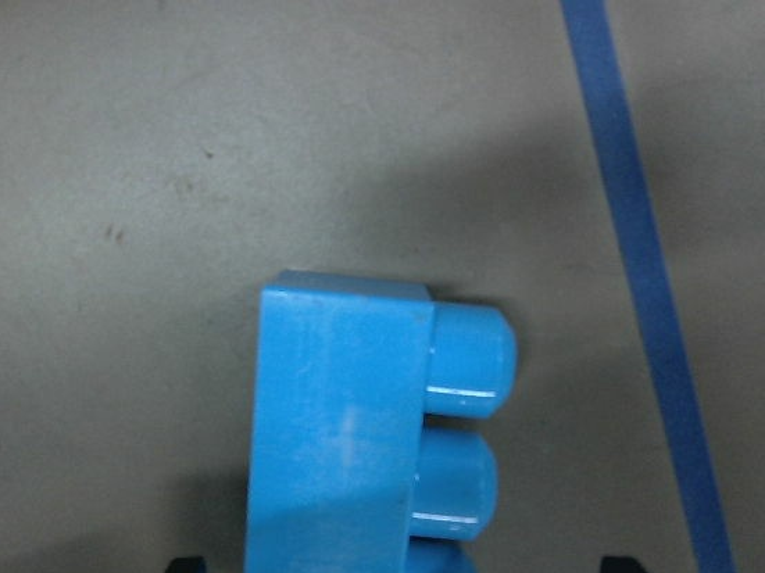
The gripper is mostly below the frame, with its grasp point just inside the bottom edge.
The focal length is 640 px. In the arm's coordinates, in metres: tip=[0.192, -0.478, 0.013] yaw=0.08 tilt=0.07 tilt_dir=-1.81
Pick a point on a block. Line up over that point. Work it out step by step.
Block: at (340, 487)
Where the gripper would land: (407, 566)
Error right in the picture ≈ -0.015 m
Error up in the picture ≈ 0.024 m
Picture right, in the arm's axes = (cos(yaw), sin(yaw)) = (cos(0.08), sin(0.08)) = (0.997, 0.080)
Picture up, in the arm's axes = (-sin(yaw), cos(yaw)) = (-0.080, 0.997)
Move = error right × picture right + error up × picture up = -0.015 × (0.997, 0.080) + 0.024 × (-0.080, 0.997) = (-0.017, 0.023) m
Target = tip + move = (0.192, -0.478) + (-0.017, 0.023) = (0.175, -0.455) m
Distance to move = √((-0.017)² + 0.023²) = 0.029 m
Lined up before moving (within 0.02 m)? 0.029 ≥ 0.02, so no
